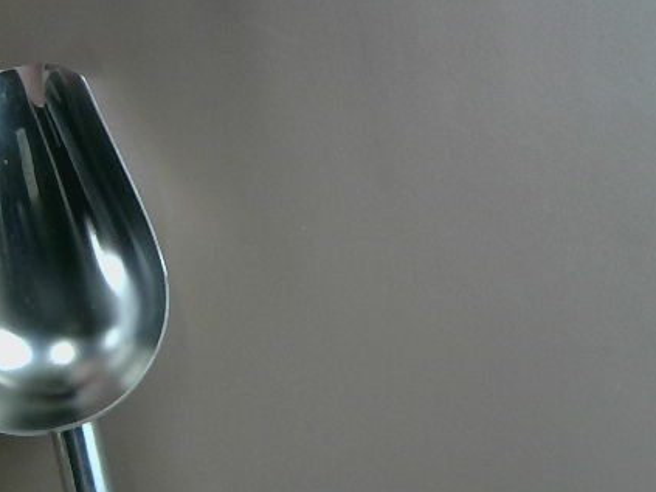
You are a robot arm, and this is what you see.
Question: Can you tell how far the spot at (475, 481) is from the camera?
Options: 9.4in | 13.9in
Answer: 13.9in

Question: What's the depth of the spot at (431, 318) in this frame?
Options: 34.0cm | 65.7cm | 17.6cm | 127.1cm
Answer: 34.0cm

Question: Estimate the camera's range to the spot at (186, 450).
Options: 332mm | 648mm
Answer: 332mm

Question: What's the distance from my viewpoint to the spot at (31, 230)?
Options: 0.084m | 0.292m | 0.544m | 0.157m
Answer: 0.292m

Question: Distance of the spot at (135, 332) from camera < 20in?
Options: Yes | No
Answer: Yes

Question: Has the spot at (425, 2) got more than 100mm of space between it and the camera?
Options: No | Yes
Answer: Yes

